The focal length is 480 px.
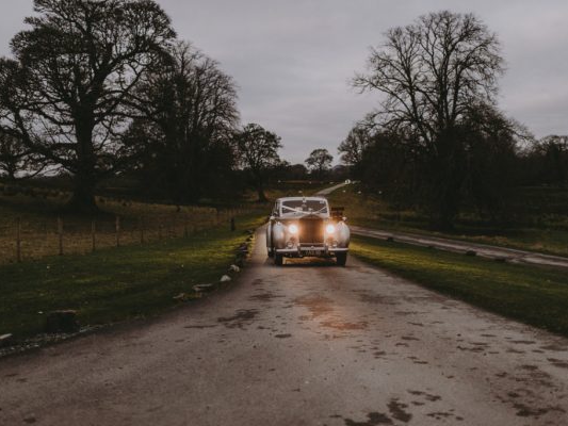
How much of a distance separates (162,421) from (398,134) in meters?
35.2

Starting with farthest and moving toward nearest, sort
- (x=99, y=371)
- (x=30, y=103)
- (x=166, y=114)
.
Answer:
(x=166, y=114), (x=30, y=103), (x=99, y=371)

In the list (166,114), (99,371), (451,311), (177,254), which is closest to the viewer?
(99,371)

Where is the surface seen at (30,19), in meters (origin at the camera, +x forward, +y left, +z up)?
(32.77, 16.86, 12.87)

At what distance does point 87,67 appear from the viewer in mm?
33541

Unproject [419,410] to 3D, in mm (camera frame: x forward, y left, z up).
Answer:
(4677, -1317, -1924)

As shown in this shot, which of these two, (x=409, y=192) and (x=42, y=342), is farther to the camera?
(x=409, y=192)

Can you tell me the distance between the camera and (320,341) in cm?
719

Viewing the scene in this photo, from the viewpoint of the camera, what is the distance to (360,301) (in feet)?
33.6

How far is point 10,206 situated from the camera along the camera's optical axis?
124 feet

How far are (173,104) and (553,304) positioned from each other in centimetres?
3219

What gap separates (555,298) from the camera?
35.5 ft

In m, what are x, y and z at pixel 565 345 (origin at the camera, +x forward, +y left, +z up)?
(7.04, -4.16, -1.96)

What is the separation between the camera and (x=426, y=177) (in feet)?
124

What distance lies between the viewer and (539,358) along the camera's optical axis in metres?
6.38

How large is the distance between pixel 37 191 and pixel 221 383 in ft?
152

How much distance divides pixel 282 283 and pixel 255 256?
270 inches

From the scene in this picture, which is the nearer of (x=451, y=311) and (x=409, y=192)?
(x=451, y=311)

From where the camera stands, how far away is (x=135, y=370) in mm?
6057

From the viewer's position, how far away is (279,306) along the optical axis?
9.84 metres

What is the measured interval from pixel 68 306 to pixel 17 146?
28086 millimetres

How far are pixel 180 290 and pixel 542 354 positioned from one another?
7.98m

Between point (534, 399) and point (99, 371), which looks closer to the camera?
point (534, 399)
